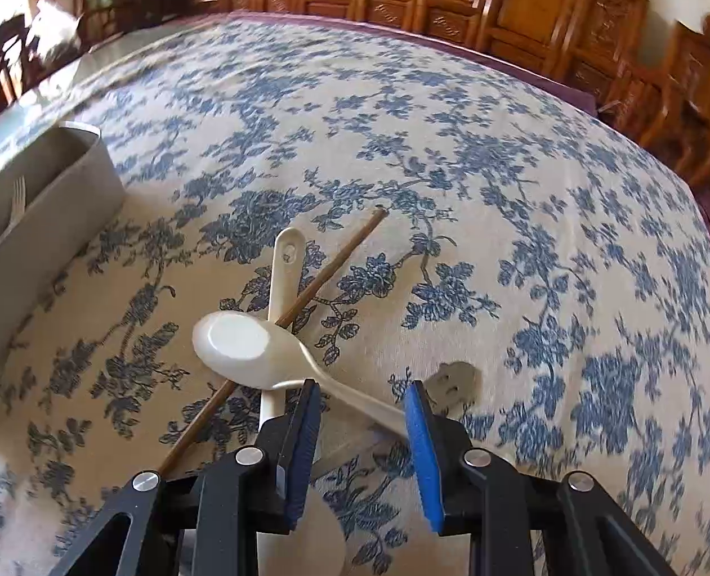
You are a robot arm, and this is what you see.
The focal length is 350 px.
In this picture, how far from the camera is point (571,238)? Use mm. around 216 millimetres
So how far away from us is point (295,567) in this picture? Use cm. around 9.1 centimetres
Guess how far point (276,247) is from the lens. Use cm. around 17.2 centimetres
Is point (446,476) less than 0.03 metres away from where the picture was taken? no
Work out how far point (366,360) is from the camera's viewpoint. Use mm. around 154 millimetres
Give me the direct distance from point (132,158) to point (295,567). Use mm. around 309 millimetres
